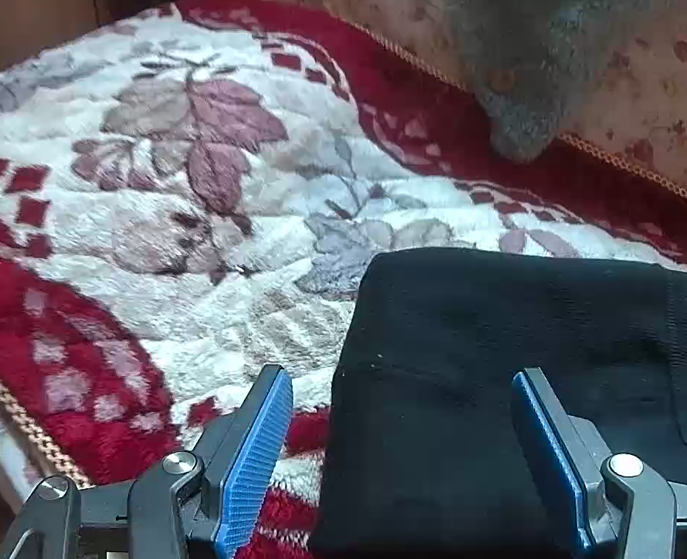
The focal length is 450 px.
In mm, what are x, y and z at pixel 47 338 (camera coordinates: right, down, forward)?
(-176, 35, 224)

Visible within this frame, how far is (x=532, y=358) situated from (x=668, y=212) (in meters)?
0.334

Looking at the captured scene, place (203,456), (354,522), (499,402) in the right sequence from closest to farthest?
(203,456) < (354,522) < (499,402)

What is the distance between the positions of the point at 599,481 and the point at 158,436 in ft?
0.715

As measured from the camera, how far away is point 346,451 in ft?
0.470

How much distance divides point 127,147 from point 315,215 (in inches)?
6.19

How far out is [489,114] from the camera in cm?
42.3

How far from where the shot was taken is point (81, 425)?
21.4 centimetres

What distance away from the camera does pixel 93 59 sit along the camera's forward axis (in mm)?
370

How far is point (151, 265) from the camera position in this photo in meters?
0.277

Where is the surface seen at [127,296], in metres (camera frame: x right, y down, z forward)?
(-0.136, 0.011, 0.261)

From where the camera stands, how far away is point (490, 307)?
184 millimetres

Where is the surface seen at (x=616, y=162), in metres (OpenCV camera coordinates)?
(0.277, -0.120, 0.391)

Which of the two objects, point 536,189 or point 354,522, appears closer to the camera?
point 354,522

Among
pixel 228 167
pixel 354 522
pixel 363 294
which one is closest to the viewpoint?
pixel 354 522

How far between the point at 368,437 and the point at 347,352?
43 millimetres

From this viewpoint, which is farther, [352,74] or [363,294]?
[352,74]

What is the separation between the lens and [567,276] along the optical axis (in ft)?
0.605

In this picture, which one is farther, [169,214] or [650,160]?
[650,160]

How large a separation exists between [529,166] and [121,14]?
924 mm

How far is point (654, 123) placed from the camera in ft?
1.196

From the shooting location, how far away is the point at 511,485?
4.89 inches

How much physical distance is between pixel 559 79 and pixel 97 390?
0.462m
